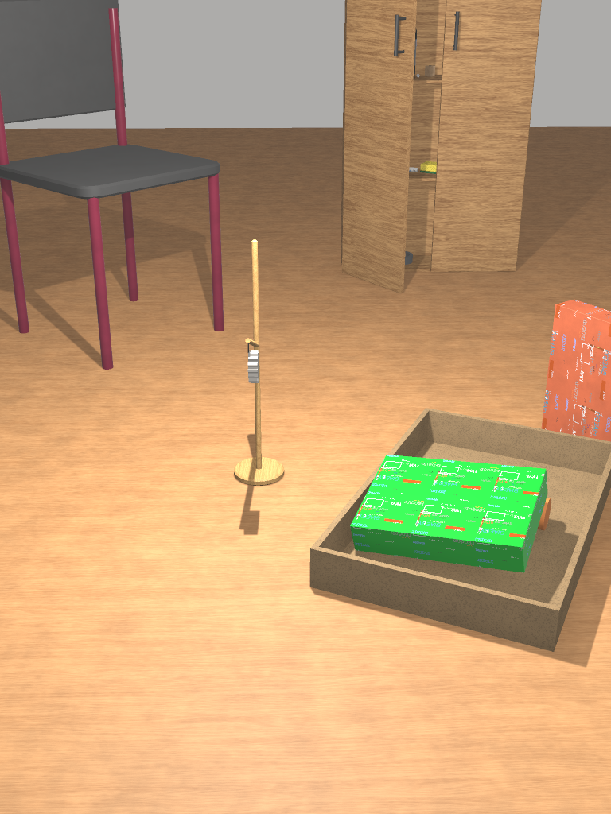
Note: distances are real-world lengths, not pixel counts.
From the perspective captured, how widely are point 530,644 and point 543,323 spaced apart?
4.827ft

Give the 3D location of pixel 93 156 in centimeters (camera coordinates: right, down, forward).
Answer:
(-56.4, -66.6, 260.9)

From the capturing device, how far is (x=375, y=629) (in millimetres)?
1516

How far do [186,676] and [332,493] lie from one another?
0.580m

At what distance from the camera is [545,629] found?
1.458m

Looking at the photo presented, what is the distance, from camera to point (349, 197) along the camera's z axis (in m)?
3.099

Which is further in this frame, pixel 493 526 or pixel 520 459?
pixel 520 459

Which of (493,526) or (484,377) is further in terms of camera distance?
(484,377)

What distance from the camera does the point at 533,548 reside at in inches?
67.71

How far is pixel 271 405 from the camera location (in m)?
2.270

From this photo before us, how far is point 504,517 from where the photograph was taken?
1.623 metres

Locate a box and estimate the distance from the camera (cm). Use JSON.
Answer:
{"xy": [452, 512], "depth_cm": 165.9}

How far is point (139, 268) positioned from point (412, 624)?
2049 millimetres

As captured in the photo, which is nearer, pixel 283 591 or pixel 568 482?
pixel 283 591

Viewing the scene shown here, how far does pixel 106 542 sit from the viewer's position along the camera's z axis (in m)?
1.738

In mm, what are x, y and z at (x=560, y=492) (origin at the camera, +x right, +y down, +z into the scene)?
(494, 166, 1899)

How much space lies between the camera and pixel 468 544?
159.9 centimetres

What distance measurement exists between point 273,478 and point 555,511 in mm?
543
